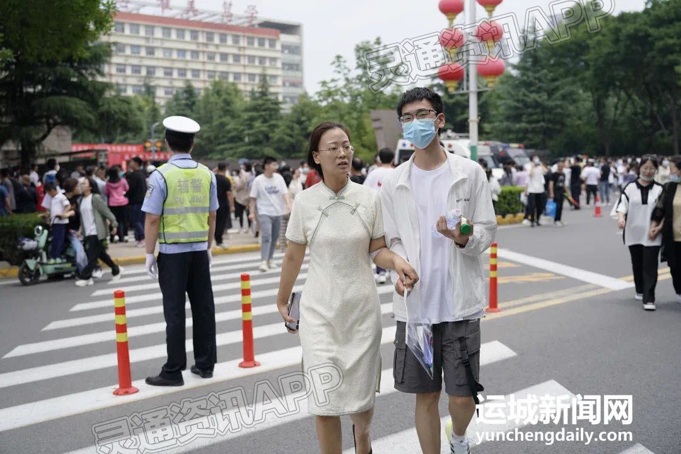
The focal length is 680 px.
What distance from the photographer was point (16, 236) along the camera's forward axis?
12.3m

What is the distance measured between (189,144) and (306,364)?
9.39ft

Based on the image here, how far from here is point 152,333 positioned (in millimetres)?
7781

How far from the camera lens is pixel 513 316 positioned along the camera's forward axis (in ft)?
25.9

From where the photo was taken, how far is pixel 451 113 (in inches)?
2072

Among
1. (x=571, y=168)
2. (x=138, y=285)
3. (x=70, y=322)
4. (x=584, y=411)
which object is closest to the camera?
(x=584, y=411)

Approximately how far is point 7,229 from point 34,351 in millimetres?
5812

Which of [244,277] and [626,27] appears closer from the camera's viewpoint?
[244,277]

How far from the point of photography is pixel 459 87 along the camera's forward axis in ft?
132

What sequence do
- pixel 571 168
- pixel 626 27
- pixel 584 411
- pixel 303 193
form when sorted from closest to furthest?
pixel 303 193
pixel 584 411
pixel 571 168
pixel 626 27

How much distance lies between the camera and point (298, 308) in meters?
3.86

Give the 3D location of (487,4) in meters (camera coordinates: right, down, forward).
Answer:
(2.71, -4.12, 12.52)

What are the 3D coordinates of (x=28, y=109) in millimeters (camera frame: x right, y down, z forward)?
(-12653, -4762, 27391)

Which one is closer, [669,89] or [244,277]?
[244,277]

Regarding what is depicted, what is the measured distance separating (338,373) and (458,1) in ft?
35.4

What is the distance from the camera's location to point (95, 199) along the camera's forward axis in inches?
420

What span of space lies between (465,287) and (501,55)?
9.78 m

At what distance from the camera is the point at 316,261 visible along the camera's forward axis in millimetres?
3576

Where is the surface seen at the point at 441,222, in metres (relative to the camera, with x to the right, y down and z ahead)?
(0.49, -0.02, 3.30)

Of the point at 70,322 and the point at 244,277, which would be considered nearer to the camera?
the point at 244,277

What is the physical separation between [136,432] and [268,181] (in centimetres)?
709

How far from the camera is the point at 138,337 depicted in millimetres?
7574

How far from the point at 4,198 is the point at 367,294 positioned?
47.5ft
